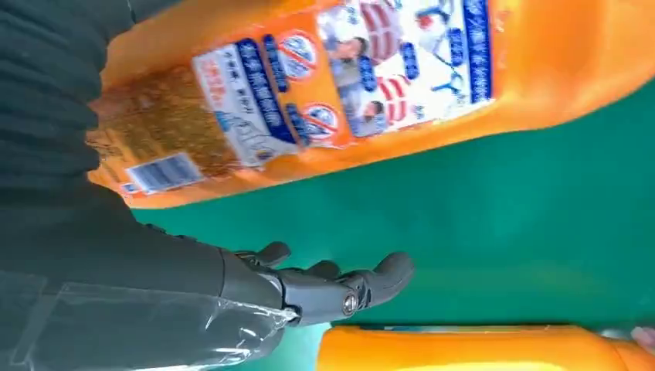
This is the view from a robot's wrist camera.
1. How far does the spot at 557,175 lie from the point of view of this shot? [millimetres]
roughly 203 millimetres
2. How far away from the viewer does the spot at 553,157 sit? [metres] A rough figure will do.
roughly 0.20 metres
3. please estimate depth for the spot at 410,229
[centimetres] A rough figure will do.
roughly 24 centimetres
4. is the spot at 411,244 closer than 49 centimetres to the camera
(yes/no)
yes
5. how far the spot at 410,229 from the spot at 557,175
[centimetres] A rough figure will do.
roughly 10 centimetres
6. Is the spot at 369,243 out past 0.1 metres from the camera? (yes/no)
yes
